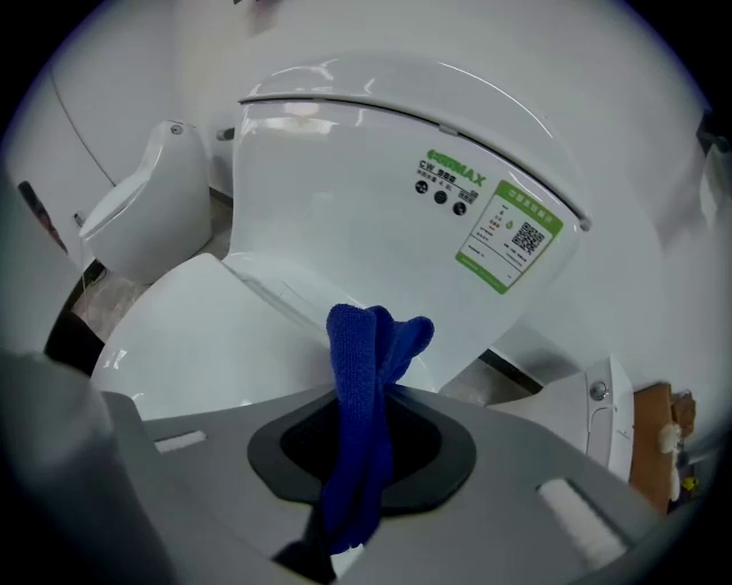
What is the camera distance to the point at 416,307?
6.66 inches

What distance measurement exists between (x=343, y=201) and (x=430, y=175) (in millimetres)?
76

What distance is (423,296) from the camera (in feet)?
0.522

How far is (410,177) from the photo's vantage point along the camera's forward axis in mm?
109

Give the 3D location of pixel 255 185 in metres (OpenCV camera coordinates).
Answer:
(-0.134, -0.133, 0.166)

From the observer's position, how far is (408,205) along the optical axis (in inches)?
4.78

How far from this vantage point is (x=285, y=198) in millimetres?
163

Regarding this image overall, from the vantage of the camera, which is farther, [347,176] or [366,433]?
[347,176]

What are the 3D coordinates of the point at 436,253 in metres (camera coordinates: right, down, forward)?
(0.056, -0.035, 0.132)

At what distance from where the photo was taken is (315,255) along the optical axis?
0.631 feet

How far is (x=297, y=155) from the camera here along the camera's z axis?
12.9 centimetres

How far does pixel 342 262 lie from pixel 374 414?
0.144 metres

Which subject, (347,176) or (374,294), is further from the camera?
(374,294)

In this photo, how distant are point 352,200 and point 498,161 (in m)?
0.112

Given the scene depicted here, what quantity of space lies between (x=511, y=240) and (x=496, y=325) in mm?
75

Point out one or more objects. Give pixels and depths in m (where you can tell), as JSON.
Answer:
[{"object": "cloth", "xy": [364, 344], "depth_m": 0.088}, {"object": "tank", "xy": [378, 173], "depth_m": 0.116}, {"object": "lid", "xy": [196, 333]}]

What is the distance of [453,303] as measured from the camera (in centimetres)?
14.6
